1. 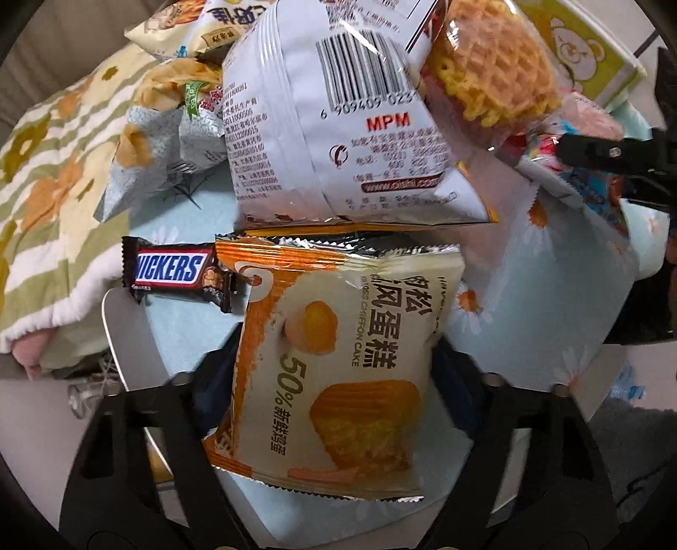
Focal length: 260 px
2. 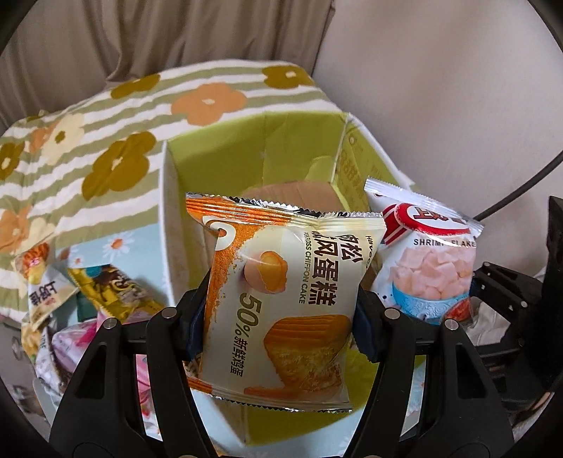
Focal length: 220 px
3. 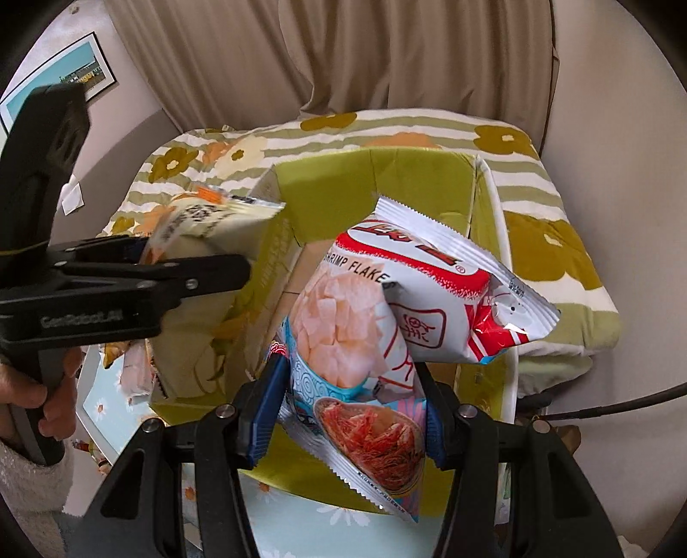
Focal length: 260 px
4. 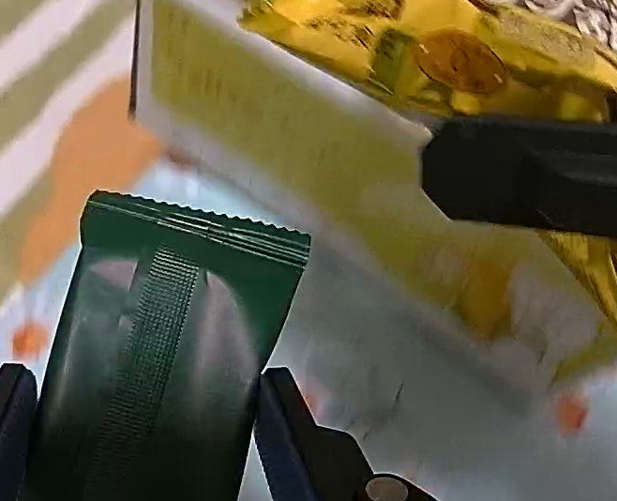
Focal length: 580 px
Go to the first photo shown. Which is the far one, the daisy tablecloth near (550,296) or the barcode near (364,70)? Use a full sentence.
Depth comparison of the daisy tablecloth near (550,296) and the barcode near (364,70): the farther is the daisy tablecloth.
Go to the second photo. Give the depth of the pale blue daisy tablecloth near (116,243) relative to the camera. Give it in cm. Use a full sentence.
Measured from the camera, the pale blue daisy tablecloth near (116,243) is 28 centimeters away.
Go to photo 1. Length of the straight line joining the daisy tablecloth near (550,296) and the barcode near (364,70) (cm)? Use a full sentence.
The actual distance between the daisy tablecloth near (550,296) and the barcode near (364,70) is close to 18 centimeters.
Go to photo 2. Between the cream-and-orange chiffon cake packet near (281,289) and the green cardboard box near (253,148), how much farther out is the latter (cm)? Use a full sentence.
The depth of the green cardboard box near (253,148) exceeds that of the cream-and-orange chiffon cake packet near (281,289) by 21 centimeters.
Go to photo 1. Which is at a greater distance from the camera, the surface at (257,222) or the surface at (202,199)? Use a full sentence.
Of the pair the surface at (257,222) and the surface at (202,199), the one farther out is the surface at (202,199).
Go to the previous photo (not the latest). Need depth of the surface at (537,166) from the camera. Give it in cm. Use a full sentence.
In camera coordinates, the surface at (537,166) has a depth of 59 centimeters.
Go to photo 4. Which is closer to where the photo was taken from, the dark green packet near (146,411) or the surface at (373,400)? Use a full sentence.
Of the surface at (373,400) and the dark green packet near (146,411), the one nearer the lens is the dark green packet near (146,411).
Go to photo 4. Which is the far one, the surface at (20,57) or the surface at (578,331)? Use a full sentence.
Of the two, the surface at (20,57) and the surface at (578,331), the farther is the surface at (20,57).
